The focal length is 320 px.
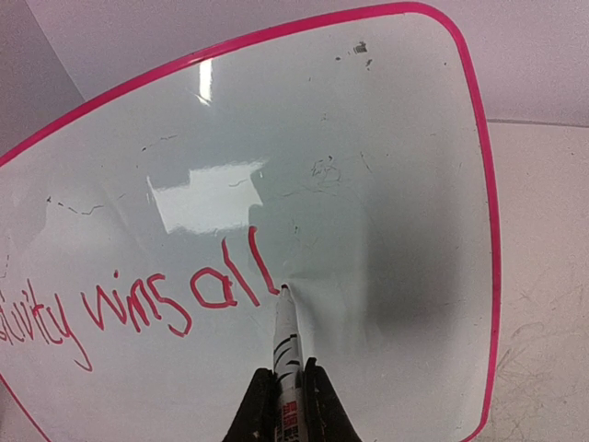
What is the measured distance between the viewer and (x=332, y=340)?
159 mm

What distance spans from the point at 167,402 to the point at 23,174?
0.569 ft

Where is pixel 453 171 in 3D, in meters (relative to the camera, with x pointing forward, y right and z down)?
(0.135, 0.078, -0.023)

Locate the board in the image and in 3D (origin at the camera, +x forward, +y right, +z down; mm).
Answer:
(386, 184), at (138, 45, -16)

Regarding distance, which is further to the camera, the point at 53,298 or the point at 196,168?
the point at 53,298

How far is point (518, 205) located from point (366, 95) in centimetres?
32.4

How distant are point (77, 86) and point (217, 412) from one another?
82.3 centimetres

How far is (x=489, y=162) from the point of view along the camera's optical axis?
132mm

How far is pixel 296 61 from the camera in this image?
12.6 centimetres

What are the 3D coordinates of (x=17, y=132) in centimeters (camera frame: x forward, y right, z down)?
(50.9, -60.1, -19.7)

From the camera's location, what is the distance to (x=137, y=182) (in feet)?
0.471

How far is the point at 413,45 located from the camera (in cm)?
12.1

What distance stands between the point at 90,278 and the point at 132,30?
558 mm

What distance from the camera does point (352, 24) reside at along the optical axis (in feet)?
0.396

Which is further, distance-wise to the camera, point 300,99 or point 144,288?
point 144,288

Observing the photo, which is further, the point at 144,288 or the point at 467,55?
the point at 144,288

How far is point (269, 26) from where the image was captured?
1.461 feet

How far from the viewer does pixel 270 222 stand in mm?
145

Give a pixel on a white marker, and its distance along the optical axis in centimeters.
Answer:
(287,354), 9.9 centimeters
